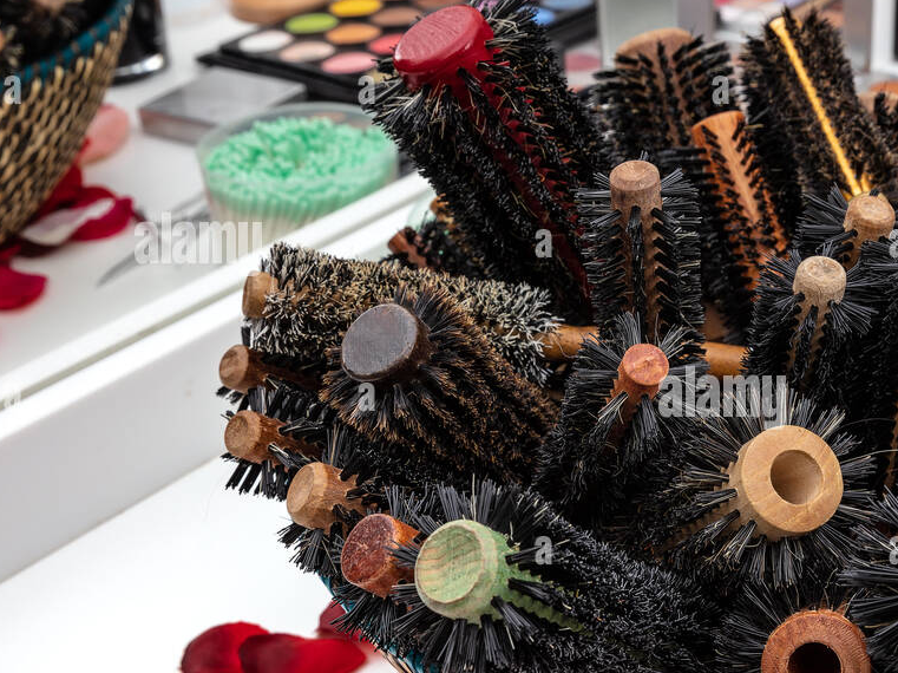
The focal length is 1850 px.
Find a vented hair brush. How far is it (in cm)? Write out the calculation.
Location: (497, 138)
Opposite edges: (439, 12), (577, 319)
Apparent size = √((577 − 439)² + (319 − 12)²) = 337 px
Actual size ≈ 10.5 cm
Distance = focal length × actual size / apparent size = 1850 × 10.5 / 337 = 57.6 cm
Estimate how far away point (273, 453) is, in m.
0.539
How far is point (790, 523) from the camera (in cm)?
49.4
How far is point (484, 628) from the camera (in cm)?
47.2
